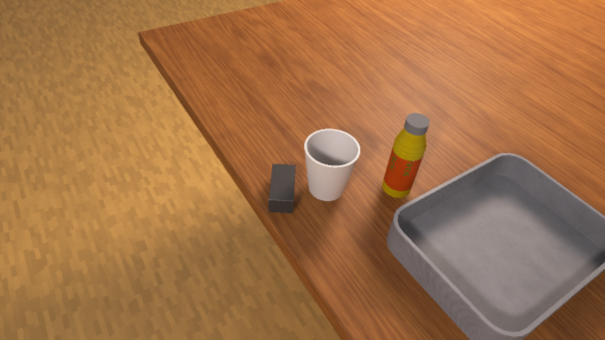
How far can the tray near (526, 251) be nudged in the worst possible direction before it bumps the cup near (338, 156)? 3.1 inches
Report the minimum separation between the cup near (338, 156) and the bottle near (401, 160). 1.8 inches
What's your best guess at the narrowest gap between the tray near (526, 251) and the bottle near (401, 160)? 1.3 inches
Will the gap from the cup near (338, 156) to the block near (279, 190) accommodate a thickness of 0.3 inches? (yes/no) yes
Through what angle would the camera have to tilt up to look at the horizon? 46°
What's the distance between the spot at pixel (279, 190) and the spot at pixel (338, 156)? 4.0 inches
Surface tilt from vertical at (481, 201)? 90°
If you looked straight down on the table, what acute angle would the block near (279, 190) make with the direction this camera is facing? 2°
